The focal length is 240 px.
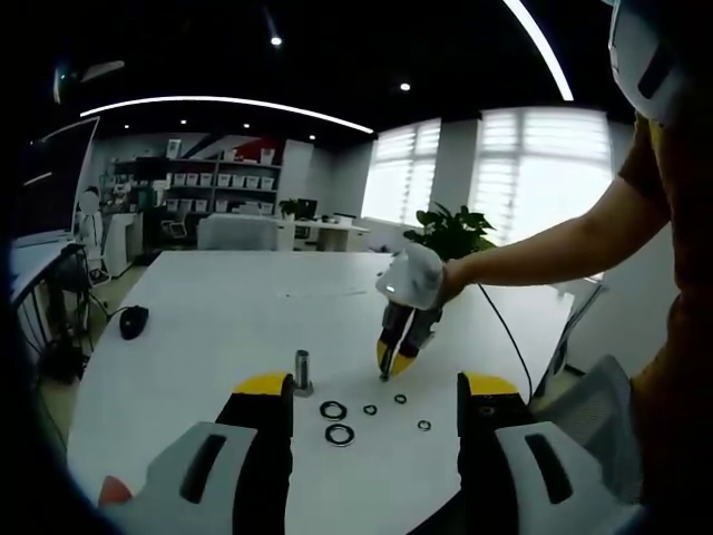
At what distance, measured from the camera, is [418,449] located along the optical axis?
0.731ft

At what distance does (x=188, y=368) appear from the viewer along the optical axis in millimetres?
264

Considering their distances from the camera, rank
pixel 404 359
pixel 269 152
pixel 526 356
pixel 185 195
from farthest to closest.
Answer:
pixel 269 152 → pixel 185 195 → pixel 526 356 → pixel 404 359

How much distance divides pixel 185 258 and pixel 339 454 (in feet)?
3.10

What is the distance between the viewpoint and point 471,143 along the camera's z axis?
7.771 feet

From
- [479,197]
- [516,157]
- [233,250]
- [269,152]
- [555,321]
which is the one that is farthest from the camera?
[269,152]

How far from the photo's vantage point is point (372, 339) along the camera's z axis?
479 millimetres

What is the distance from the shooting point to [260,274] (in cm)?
75.1

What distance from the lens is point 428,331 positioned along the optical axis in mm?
312

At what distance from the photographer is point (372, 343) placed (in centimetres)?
46.5

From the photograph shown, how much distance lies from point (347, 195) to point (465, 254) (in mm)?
4218

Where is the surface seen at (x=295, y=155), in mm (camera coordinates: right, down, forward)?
(-1596, -2680, 4711)

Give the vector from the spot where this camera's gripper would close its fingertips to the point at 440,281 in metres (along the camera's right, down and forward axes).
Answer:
(0.084, -0.049, 0.154)

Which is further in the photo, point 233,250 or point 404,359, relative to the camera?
point 233,250

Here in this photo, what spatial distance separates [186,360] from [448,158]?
319.6 cm

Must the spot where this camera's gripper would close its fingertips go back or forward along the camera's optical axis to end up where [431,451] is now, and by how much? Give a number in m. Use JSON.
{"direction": "forward", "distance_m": 0.104}

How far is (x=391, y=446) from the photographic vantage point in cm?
22.6

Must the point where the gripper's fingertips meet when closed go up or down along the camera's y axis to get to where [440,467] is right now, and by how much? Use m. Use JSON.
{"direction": "down", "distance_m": 0.166}

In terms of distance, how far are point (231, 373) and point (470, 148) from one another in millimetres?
3067

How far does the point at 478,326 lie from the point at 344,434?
1.746ft

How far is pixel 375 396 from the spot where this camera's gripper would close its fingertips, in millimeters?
234

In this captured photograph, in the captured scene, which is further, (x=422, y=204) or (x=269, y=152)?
(x=269, y=152)

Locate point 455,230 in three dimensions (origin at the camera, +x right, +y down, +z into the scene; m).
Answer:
(0.376, -0.184, 0.939)

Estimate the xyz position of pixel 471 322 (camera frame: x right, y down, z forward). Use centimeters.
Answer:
(31.6, 14.6, 64.6)

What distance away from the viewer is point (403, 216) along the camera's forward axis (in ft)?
11.47

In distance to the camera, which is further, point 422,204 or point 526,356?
point 422,204

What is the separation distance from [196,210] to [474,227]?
4.18 m
